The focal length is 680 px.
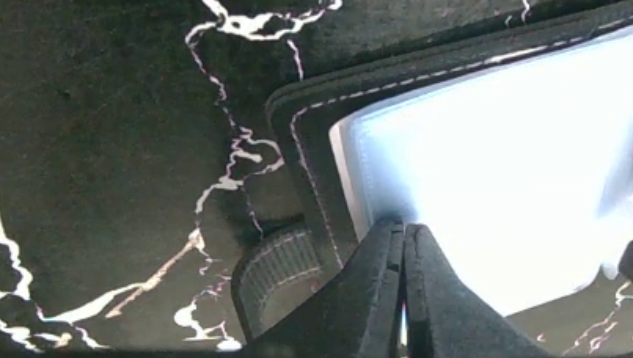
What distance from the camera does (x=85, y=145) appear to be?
0.12m

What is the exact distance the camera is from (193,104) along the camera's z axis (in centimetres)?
11.6

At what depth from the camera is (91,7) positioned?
0.319ft

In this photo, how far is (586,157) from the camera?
139 mm

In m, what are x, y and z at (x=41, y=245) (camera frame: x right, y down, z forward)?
(-0.051, 0.013, 0.138)

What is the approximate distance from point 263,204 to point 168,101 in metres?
0.04

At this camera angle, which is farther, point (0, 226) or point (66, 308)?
point (66, 308)

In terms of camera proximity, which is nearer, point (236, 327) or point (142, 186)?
point (142, 186)

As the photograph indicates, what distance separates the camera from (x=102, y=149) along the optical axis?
12.0 centimetres

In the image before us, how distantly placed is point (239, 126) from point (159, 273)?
0.157ft

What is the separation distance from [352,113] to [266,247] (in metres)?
0.04

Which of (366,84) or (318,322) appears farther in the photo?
(366,84)

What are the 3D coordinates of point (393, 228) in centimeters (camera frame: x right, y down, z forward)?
(1.6, 1.0, 13.6)

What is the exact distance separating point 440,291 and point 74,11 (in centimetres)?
6.5

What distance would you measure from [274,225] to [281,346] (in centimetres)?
6.6

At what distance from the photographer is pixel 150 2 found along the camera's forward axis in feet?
0.32

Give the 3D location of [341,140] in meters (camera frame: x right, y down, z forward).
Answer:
(0.005, -0.007, 0.122)

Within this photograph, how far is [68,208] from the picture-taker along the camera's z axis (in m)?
0.13

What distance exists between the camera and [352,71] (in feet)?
0.38

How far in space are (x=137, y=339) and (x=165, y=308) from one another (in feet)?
0.05

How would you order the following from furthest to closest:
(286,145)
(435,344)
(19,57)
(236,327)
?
(236,327)
(286,145)
(19,57)
(435,344)

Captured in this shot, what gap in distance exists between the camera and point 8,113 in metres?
0.11

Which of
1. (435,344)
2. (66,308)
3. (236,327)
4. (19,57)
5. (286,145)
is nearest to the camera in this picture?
(435,344)
